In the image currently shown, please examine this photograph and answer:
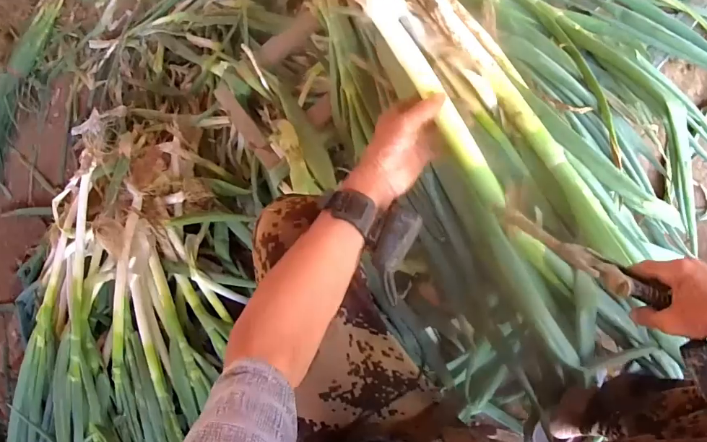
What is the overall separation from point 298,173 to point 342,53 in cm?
19.9

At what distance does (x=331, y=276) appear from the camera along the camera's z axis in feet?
1.45

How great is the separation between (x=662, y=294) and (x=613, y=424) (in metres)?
0.30

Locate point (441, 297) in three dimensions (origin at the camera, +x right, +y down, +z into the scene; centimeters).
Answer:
(12.0, 11.0, 61.9)

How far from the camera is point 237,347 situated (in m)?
0.39

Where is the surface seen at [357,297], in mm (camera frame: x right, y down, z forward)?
(2, 88, 518)

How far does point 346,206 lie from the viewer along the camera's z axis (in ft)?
1.50

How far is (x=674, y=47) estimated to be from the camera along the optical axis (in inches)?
22.16

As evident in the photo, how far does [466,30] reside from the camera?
21.15 inches

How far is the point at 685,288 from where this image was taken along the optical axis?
338 mm

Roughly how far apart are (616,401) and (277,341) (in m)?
0.53

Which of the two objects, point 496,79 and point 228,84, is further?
point 228,84

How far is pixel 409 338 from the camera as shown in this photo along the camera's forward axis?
0.62m

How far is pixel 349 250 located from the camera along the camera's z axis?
1.507ft

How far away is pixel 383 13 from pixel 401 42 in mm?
48

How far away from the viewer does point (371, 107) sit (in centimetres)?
64.2

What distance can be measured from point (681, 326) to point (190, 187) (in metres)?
0.91

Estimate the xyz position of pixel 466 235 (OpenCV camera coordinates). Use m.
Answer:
(0.147, 0.020, 0.569)

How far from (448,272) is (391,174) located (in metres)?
0.19
